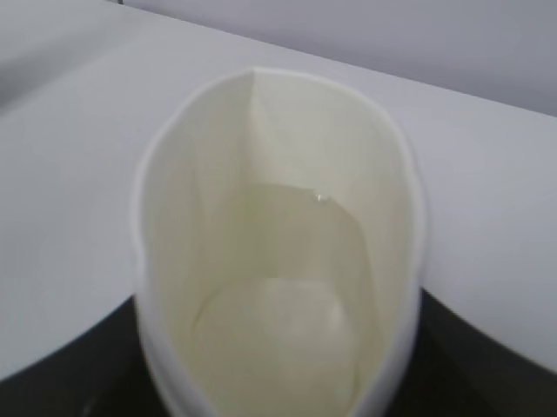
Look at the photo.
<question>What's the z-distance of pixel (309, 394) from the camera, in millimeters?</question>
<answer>143 mm</answer>
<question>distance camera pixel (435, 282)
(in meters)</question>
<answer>0.169 m</answer>
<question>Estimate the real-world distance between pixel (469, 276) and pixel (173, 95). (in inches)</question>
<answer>8.2 in</answer>
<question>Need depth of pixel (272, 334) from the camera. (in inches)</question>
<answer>6.2 in</answer>
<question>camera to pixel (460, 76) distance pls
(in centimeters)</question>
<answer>27.8 cm</answer>
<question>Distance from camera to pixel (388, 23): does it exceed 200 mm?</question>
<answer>Yes</answer>
